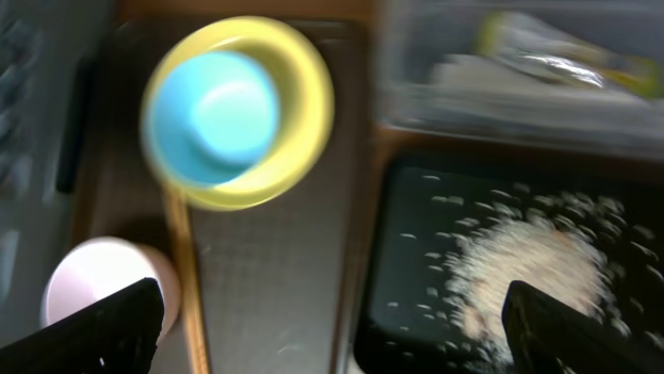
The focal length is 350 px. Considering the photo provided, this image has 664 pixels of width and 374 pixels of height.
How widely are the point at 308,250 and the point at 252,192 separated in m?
0.078

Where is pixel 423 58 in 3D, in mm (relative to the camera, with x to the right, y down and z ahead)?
(84, -119, 317)

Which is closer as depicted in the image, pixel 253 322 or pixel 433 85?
pixel 433 85

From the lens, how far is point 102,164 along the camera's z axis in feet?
1.198

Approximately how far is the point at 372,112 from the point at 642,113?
8.27 inches

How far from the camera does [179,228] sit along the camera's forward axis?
34.6 centimetres

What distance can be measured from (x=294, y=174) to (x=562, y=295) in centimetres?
25.1

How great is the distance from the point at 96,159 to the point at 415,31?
35.3cm

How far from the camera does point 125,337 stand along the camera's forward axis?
80 millimetres

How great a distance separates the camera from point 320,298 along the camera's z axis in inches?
12.64

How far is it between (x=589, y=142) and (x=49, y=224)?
511 millimetres

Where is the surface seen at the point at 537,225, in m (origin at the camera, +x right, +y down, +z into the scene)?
(0.176, 0.033, 0.296)

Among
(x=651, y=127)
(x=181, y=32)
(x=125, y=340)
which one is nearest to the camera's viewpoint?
(x=125, y=340)

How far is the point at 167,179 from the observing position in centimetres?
35.0

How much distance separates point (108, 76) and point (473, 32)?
1.241 ft

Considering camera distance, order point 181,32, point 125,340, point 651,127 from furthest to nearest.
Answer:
point 181,32 → point 651,127 → point 125,340

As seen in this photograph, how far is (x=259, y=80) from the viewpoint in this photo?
0.993ft

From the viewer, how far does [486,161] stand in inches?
11.90

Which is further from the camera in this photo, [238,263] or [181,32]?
[181,32]

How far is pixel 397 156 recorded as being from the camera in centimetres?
31.8

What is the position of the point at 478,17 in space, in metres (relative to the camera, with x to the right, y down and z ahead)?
(0.132, -0.153, 0.310)

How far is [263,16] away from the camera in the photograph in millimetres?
353

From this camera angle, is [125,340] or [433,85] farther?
[433,85]
